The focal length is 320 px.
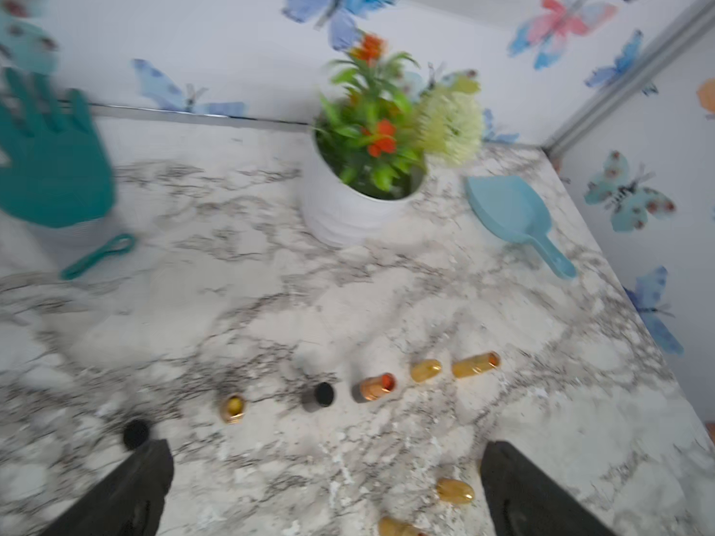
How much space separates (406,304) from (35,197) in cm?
40.0

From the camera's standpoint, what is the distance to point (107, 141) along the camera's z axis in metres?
0.339

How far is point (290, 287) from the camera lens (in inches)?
13.97

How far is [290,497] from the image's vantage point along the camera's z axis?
0.898 feet

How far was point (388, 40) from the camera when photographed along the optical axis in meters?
0.432

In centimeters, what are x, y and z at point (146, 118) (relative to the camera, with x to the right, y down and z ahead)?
(-25.9, -17.2, 37.4)

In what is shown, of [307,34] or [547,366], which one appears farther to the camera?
[547,366]

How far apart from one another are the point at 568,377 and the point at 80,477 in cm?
54.8

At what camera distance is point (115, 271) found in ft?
0.944

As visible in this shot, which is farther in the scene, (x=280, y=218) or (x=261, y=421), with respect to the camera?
(x=280, y=218)

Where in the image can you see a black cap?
(136, 433)

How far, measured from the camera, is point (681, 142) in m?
0.577

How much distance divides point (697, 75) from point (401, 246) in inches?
20.96

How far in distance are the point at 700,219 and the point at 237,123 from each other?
72.8 centimetres

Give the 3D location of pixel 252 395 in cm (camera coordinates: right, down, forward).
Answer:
(-9.9, 11.1, 29.4)

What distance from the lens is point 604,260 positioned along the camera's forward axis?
62.4 centimetres

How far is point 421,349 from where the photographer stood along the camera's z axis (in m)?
0.391

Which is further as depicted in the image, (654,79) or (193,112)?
(654,79)
